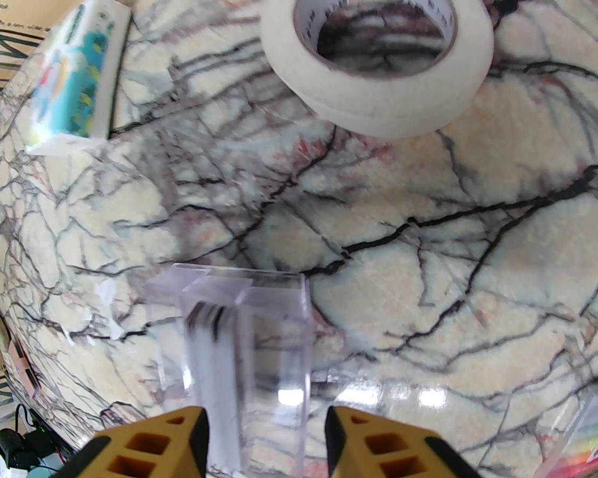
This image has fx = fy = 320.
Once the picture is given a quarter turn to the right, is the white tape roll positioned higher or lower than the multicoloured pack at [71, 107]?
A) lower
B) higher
A)
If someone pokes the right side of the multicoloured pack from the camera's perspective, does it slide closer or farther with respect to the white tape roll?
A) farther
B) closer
A)
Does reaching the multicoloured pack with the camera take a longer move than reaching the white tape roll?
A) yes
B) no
A)
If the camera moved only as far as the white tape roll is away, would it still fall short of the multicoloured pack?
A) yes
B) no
A)
